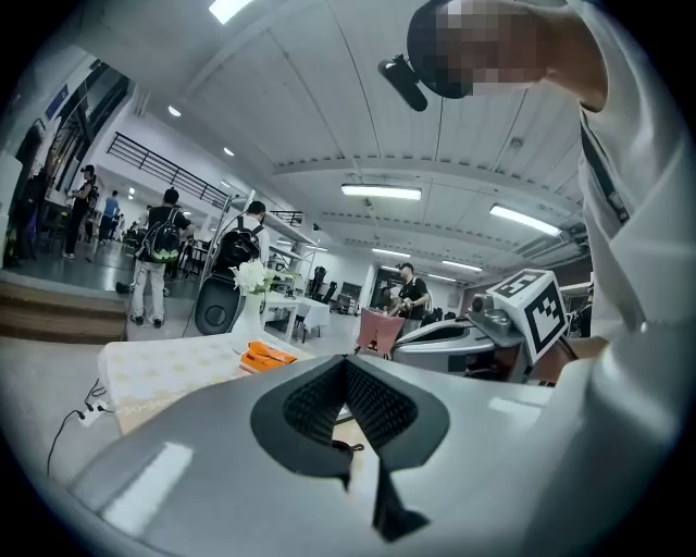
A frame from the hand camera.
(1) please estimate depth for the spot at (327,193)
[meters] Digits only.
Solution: 3.271
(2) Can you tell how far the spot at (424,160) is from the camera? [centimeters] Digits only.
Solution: 175.5
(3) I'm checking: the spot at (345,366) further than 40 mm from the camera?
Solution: yes
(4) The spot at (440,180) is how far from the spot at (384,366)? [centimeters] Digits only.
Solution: 276.6
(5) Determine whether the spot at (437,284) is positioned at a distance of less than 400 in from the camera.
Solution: yes
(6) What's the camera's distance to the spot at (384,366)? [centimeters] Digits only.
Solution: 8.8
